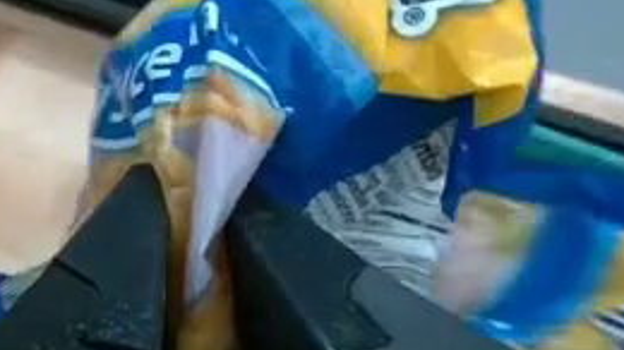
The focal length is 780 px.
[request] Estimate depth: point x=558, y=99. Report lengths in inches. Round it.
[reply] 11
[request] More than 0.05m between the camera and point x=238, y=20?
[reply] yes
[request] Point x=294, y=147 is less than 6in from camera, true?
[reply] yes
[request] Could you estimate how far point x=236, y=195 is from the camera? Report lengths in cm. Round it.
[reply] 9
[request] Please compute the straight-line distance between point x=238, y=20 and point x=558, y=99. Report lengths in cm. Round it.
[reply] 20
